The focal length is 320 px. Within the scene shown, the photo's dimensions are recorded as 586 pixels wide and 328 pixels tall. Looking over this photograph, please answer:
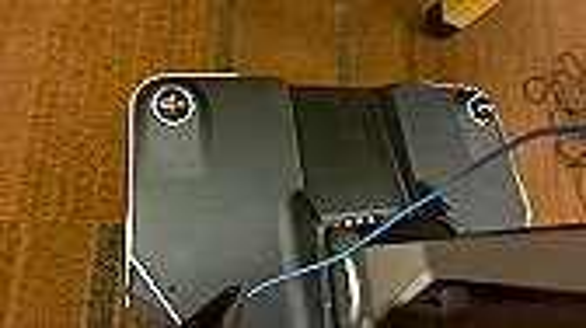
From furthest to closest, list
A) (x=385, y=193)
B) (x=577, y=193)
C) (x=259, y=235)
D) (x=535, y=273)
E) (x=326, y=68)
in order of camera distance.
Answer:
(x=577, y=193), (x=326, y=68), (x=385, y=193), (x=259, y=235), (x=535, y=273)

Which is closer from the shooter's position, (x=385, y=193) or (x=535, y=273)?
(x=535, y=273)

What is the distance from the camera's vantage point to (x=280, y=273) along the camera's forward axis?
0.408 metres

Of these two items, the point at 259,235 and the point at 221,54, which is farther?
the point at 221,54

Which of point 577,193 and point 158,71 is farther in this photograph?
point 577,193

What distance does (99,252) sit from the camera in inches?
24.87

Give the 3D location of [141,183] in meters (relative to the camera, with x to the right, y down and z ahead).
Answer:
(-0.191, 0.024, 0.399)

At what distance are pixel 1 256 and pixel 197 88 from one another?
0.511 metres

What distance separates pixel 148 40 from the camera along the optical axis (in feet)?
2.352

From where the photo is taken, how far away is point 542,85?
1110 mm

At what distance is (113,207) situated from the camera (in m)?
0.649

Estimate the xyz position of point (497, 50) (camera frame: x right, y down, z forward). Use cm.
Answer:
(69.4, -38.7, 107.3)

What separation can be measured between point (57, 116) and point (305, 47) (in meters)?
0.591

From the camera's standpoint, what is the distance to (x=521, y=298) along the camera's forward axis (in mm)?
198

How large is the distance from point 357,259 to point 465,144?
36.1 cm

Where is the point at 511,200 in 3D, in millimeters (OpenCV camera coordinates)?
(393, 66, 569)

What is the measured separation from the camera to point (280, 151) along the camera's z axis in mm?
457

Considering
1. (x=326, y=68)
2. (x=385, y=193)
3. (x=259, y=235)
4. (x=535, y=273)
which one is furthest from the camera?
(x=326, y=68)

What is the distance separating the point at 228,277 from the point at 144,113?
0.787 feet

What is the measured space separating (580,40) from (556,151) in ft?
1.696

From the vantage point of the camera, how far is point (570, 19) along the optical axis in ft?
4.034

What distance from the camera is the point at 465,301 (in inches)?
8.83

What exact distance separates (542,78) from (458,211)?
36.67 inches
